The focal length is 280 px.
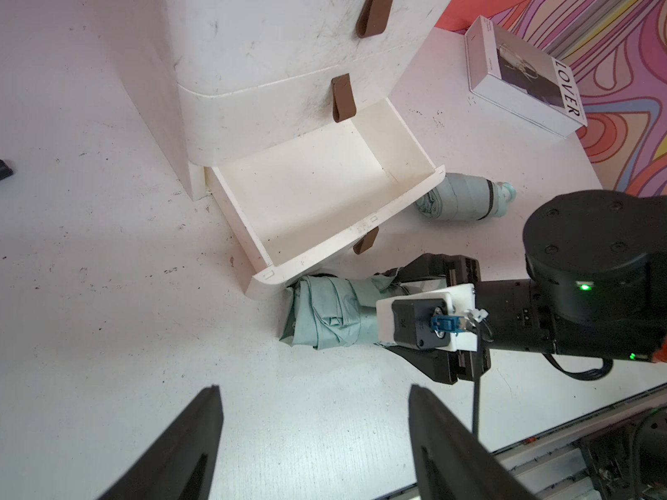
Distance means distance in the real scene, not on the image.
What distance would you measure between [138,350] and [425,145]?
0.47 m

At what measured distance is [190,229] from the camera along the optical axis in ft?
0.94

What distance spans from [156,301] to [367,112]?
0.34 meters

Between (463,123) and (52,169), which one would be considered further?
(463,123)

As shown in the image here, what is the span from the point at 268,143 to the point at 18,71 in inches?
11.12

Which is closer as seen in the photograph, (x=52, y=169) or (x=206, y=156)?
(x=206, y=156)

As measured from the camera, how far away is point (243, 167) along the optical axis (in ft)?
1.09

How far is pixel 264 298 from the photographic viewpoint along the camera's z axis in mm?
287

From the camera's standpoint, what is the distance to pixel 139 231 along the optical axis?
10.55 inches

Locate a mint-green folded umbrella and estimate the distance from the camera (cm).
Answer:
(327, 318), 26.6 cm

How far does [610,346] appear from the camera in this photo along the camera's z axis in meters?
0.21

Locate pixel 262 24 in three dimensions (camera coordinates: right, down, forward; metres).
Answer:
(-0.041, -0.122, 0.156)

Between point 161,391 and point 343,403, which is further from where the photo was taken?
point 343,403

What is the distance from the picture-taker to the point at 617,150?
67.1 cm

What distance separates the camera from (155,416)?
23.1 centimetres

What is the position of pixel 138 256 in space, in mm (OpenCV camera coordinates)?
(-192, 6, 261)

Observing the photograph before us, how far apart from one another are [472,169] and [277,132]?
37.9cm

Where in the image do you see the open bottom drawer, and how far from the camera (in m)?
[310,194], 0.354 m

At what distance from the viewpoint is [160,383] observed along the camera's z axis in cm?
23.9
